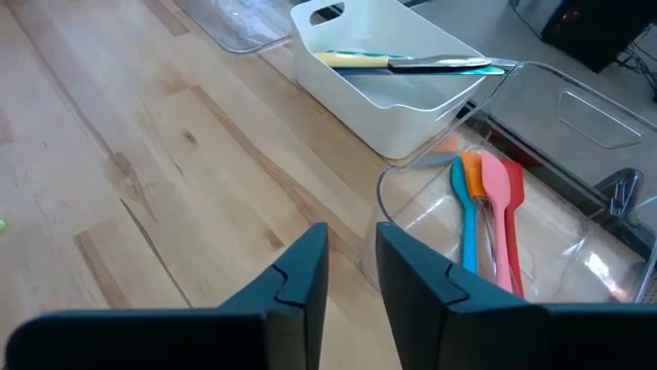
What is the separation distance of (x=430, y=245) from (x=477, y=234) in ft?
0.15

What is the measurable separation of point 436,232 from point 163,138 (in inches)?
11.24

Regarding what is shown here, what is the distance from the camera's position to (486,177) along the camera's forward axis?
1.116ft

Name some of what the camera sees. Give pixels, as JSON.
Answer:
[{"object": "clear tub", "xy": [534, 206]}]

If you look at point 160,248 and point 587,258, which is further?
point 587,258

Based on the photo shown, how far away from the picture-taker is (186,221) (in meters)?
0.29

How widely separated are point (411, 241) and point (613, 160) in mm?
402

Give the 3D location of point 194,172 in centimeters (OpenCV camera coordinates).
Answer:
(-12.7, -1.1, 32.1)

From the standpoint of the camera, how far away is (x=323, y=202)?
321mm

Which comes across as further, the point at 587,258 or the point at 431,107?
the point at 431,107

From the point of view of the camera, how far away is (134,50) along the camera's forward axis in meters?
0.41

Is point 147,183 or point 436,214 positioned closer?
point 147,183

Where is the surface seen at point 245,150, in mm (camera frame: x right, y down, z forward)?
(-83, -34, 344)

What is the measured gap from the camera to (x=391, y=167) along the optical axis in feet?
1.17

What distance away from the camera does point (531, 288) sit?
0.30 metres

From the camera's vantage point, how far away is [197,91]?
1.256ft

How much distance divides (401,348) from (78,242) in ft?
0.94

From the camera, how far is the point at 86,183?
0.30m
